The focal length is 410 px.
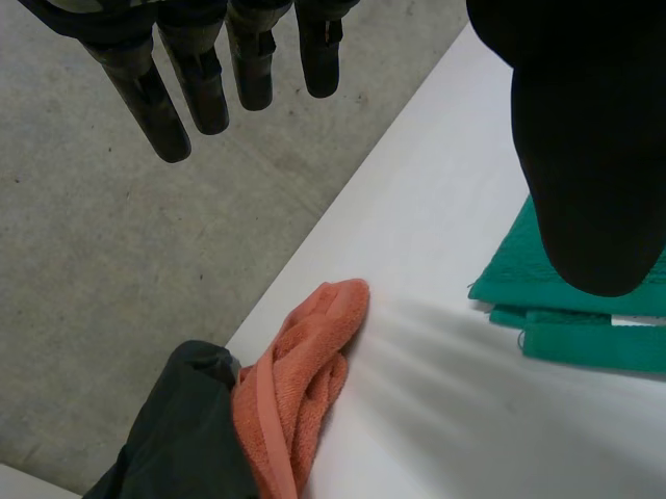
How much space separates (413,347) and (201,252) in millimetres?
441

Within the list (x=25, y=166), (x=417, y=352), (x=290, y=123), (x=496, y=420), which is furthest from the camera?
(x=290, y=123)

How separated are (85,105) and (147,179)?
5.00 inches

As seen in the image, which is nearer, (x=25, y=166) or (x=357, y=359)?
(x=357, y=359)

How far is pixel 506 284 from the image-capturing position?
265 millimetres

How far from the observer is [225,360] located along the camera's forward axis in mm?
498

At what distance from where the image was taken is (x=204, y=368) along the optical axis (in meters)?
0.427

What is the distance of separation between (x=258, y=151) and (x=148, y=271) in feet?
0.851

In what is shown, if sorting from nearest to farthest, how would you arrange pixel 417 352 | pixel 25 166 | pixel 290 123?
pixel 417 352, pixel 25 166, pixel 290 123

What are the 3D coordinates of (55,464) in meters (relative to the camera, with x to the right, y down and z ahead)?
(-0.407, 0.309, 0.591)

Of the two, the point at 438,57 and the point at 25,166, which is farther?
the point at 438,57

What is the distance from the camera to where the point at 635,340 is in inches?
7.58

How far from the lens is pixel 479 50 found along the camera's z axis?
64.7 centimetres

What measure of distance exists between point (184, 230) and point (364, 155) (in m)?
0.344

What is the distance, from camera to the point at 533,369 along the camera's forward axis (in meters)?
0.227

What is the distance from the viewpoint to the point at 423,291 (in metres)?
0.347

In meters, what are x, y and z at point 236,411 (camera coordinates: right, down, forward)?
(-0.076, 0.124, 0.318)

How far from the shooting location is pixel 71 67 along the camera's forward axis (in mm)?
564

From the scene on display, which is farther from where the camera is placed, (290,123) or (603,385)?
(290,123)

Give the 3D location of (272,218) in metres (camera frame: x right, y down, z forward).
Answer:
(-0.105, -0.058, 0.693)

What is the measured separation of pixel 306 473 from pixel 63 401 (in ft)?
1.552

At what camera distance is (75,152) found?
57.2cm

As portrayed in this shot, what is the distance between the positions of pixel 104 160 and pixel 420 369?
53.9 centimetres
